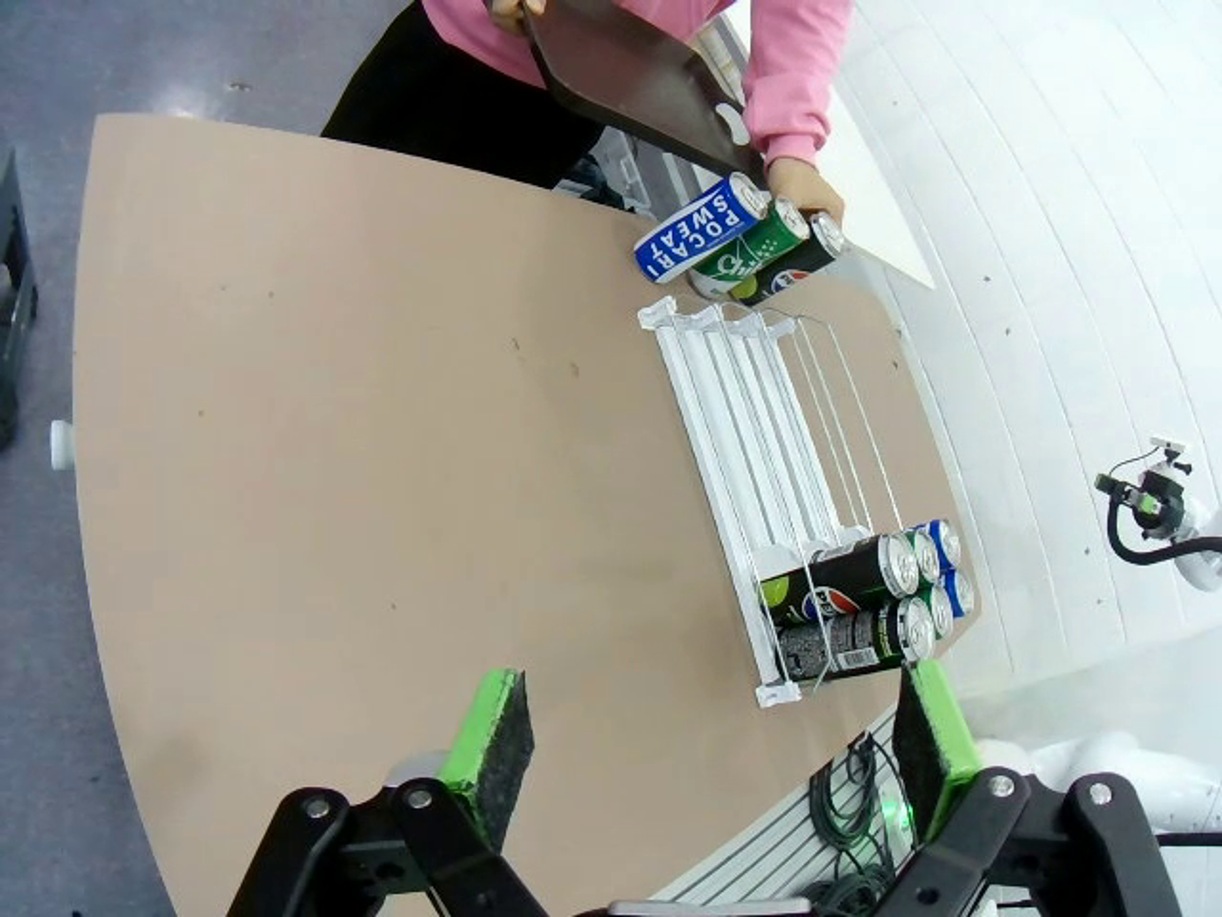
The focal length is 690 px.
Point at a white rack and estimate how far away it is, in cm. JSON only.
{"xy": [753, 381], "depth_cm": 72.5}
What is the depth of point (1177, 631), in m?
1.416
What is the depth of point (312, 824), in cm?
9.1
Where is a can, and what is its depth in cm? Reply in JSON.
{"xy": [732, 205], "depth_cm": 58.9}
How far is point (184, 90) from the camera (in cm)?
126.1
